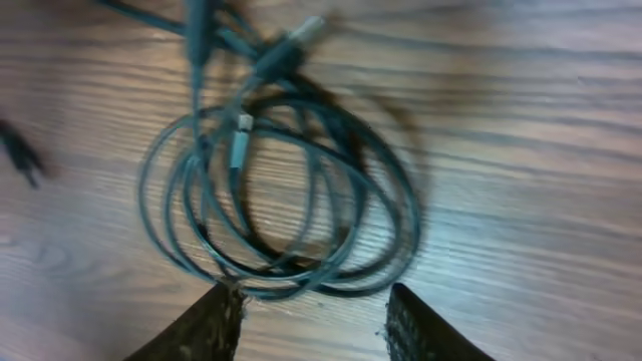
how much further does the gripper need to advance to be level with the coil at pixel x=281, y=191
[cm] Digits only.
7.7

am I lined up on the coil at pixel x=281, y=191 to within 4 cm
Yes or no?
Yes.

